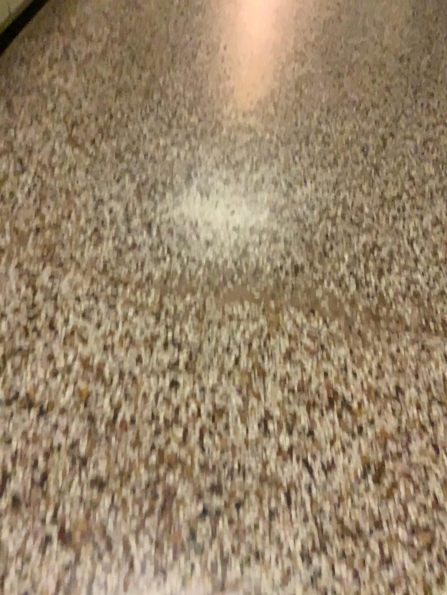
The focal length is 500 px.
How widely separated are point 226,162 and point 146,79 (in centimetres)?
70

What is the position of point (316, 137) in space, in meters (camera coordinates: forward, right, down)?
(2.26, 0.43, -0.70)

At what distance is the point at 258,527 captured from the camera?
3.69 feet

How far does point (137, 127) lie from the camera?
208 centimetres

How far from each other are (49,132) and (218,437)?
1.40m

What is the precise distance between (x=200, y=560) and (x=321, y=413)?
49 cm

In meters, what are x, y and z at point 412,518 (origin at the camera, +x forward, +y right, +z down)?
(1.19, 0.45, 0.54)

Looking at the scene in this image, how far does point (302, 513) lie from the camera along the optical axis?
1.16 metres

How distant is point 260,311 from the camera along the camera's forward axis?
1540 millimetres

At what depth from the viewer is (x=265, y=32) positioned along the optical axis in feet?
9.71

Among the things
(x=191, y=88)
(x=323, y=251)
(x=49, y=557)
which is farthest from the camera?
(x=191, y=88)

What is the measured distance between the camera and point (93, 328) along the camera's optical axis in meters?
1.40

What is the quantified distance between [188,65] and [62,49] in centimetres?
61

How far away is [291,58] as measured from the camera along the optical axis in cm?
277

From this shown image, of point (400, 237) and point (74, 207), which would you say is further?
point (400, 237)

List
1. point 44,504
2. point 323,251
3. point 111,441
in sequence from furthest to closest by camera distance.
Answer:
1. point 323,251
2. point 111,441
3. point 44,504

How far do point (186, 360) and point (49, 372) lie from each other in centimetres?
36

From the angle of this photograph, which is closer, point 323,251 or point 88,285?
point 88,285

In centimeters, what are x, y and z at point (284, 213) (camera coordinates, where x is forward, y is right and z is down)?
(187, 23, -29)

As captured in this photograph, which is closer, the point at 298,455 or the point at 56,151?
the point at 298,455

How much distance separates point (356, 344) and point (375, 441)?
0.32 metres

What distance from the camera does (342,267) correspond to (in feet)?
5.68

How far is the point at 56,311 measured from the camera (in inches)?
55.6
